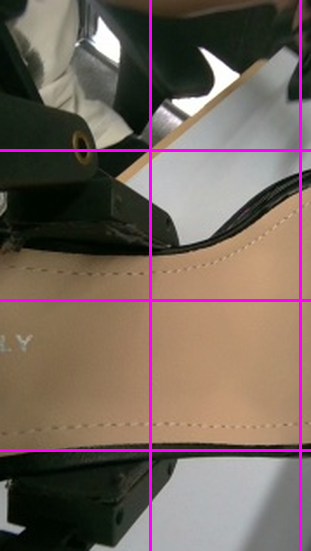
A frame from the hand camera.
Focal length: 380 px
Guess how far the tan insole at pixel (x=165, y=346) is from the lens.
3.1 inches.
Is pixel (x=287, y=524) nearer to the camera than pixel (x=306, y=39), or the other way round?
Pixel (x=287, y=524).
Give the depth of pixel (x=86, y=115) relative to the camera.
20.6 inches.
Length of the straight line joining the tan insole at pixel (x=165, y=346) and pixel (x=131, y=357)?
0.3 inches.
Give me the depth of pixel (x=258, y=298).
3.3 inches.
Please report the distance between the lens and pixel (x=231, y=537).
8.8 inches.
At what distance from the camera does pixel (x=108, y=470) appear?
3.0 inches.
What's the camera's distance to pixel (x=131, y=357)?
3.1 inches.
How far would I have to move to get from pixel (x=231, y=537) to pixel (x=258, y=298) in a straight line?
8.6 inches.
